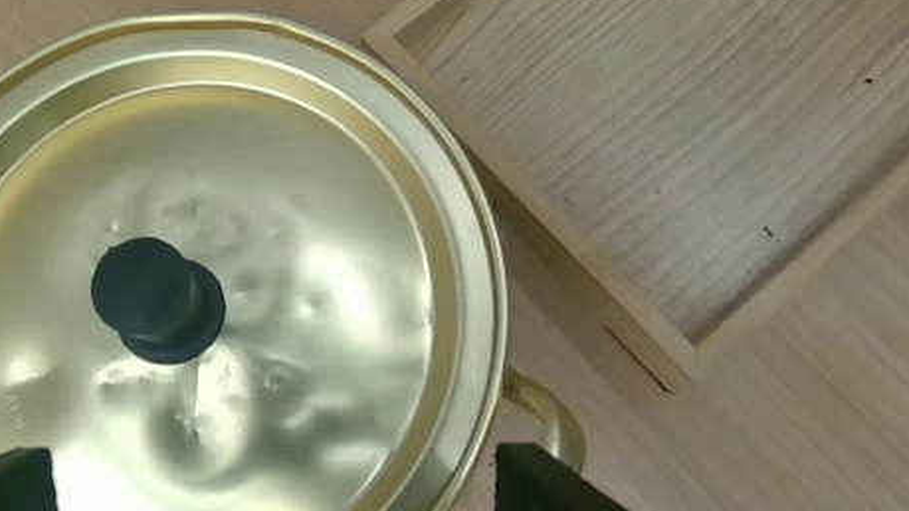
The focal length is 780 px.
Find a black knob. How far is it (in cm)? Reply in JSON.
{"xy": [159, 300], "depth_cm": 17.4}
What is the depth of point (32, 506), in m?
0.111
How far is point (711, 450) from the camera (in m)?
0.254
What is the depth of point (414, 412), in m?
0.194
